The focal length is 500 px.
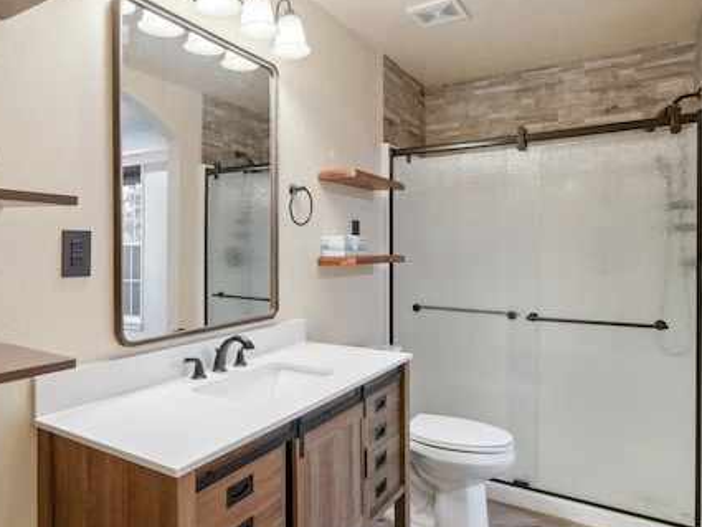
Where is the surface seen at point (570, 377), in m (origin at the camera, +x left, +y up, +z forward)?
(-1.10, -0.58, 2.71)

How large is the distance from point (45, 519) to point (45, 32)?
119cm

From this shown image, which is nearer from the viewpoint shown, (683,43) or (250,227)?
(250,227)

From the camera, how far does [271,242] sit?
2.02 metres

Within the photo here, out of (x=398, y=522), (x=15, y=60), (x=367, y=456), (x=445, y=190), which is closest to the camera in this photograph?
(x=15, y=60)

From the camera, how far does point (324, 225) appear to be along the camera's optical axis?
2.40 meters

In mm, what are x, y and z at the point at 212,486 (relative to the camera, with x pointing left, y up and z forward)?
(298, -474, 1044)

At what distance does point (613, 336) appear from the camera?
8.57 feet

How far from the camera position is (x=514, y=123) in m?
3.32

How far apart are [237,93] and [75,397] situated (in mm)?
1190

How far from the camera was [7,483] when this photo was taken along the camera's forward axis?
109 cm

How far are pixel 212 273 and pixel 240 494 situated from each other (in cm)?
82

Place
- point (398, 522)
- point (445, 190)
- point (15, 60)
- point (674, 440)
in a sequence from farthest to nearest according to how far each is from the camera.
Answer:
point (445, 190) > point (674, 440) > point (398, 522) > point (15, 60)

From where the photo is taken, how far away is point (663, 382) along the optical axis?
2516 millimetres

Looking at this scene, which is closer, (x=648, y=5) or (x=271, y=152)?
(x=271, y=152)

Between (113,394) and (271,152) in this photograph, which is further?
(271,152)

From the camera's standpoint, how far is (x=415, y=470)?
8.13 feet

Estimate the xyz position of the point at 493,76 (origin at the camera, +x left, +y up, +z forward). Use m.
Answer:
(-0.89, 1.20, 3.34)

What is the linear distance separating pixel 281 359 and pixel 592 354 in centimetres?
166

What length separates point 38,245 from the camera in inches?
45.5

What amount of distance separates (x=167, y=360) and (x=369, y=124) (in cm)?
182

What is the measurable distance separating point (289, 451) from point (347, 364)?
53cm

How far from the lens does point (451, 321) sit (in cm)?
297
